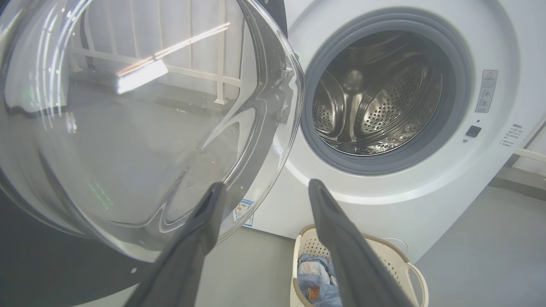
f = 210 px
what's the real distance the spot at pixel [364, 218] to the spot at pixel [412, 186]
In inches, please.
About 5.5 inches

Length of the straight line joining the spot at pixel [448, 33] and the spot at pixel [423, 64] in inches?
About 2.3 inches

How far away from the viewer does the spot at pixel [477, 50] sit in inches?
About 13.2 inches

Is the spot at pixel [412, 186] or is the spot at pixel [423, 64] the farther one from the camera?
The spot at pixel [412, 186]

the depth at the spot at pixel [433, 276] in inches?
About 23.9 inches

How far away does the spot at pixel [364, 218] sit from the point where this was shot in inches?
About 21.3 inches

Estimate the depth separation of the spot at pixel [490, 140] relative to the spot at pixel [448, 33]. In inches, please.
About 2.5 inches

